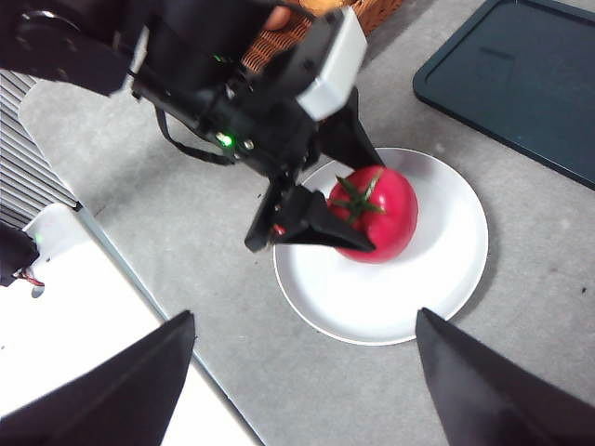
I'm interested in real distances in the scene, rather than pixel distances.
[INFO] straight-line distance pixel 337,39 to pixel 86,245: 414 millimeters
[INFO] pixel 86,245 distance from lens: 503 millimeters
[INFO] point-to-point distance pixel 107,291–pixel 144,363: 418 millimeters
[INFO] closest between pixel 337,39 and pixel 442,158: Pixel 337,39
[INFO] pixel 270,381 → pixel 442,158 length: 257 millimeters
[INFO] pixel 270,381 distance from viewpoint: 361 millimeters
